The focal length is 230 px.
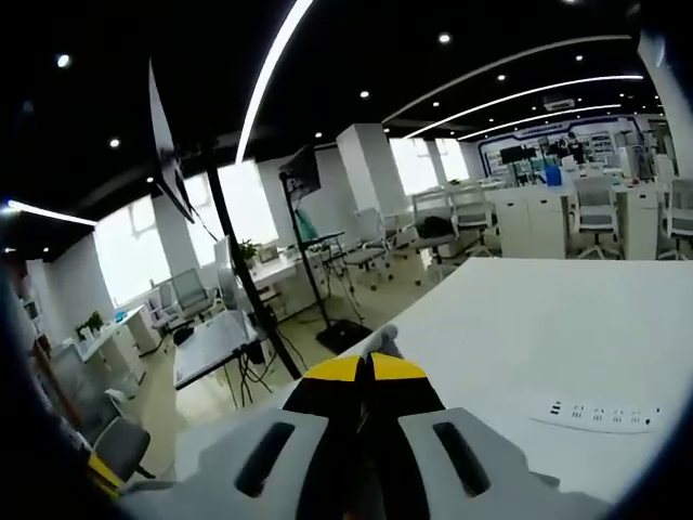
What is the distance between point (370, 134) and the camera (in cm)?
417.0

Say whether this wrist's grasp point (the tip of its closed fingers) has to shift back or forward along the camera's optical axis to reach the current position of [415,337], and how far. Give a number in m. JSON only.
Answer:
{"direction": "forward", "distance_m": 0.402}

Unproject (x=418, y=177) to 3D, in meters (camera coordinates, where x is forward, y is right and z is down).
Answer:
(5.249, 1.449, -1.842)

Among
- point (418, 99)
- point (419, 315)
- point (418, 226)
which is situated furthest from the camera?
point (418, 99)

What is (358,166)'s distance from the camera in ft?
14.008

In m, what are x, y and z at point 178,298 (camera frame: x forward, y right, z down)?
(2.498, -2.581, 0.649)

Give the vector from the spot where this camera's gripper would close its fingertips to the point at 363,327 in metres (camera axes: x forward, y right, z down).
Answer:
(1.799, 0.029, 0.591)

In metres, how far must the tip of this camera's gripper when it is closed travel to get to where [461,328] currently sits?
0.456

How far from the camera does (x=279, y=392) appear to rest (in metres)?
0.444

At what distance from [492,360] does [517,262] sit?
1.631ft

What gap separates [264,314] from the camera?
65.3 centimetres

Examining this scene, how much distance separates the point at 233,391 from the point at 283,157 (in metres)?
4.505

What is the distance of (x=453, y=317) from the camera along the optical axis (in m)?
0.551

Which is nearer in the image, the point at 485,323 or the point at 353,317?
the point at 485,323

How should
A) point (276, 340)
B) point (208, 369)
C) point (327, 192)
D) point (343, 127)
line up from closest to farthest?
point (208, 369)
point (276, 340)
point (343, 127)
point (327, 192)

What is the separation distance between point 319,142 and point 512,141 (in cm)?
497.5

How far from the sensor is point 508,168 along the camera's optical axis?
4.388m

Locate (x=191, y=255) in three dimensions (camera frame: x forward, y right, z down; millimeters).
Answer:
(3637, -3275, 39)

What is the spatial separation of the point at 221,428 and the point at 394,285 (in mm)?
2641

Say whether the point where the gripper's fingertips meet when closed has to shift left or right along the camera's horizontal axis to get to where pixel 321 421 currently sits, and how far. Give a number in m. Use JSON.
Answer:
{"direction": "left", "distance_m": 0.023}

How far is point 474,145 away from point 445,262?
417.6 centimetres

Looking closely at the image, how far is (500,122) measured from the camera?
4451mm

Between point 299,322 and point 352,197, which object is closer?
point 299,322

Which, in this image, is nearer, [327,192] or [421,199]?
[421,199]

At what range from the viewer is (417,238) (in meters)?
2.570

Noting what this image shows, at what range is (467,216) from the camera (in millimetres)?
2511

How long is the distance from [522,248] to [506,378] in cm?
237.8
